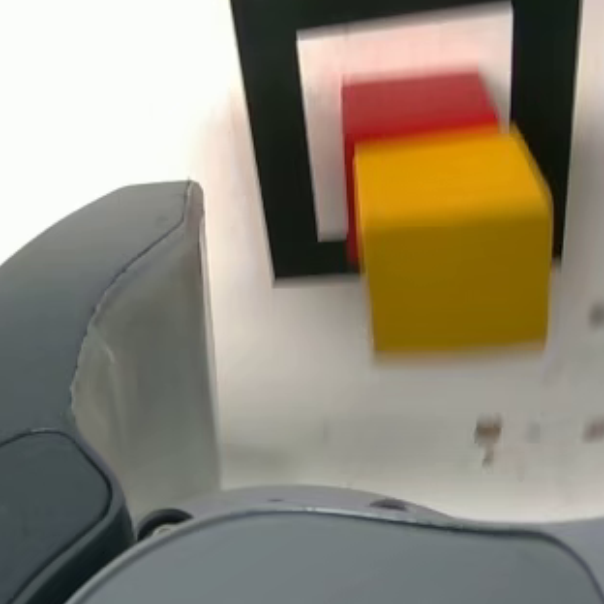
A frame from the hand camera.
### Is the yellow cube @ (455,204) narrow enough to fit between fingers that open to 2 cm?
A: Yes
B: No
B: No

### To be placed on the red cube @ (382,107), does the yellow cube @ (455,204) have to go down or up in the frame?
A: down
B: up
B: up

